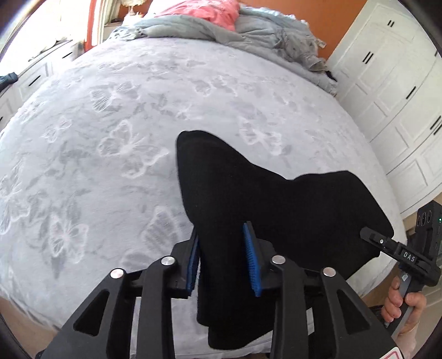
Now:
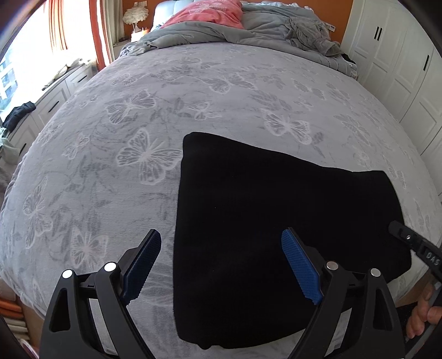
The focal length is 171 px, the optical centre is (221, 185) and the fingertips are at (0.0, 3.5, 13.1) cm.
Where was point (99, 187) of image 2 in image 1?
[79, 175]
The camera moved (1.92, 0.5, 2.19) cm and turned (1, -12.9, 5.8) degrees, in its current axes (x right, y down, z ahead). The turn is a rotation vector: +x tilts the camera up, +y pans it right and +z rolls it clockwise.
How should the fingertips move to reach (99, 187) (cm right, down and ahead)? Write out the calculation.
Same point in image 1: (79, 175)
Lens distortion: too large to triangulate
Depth by eye ≈ 20.4 cm
Right of the camera ≈ -18.0 cm
Down from the camera ≈ 0.3 cm
From the fingertips = (right, down, depth) − fingertips = (-18.0, 0.3, 20.4) − (0.0, 3.5, 13.1) = (-18.0, -3.2, 7.3) cm
If I closed now, would that point be between the fingertips? no
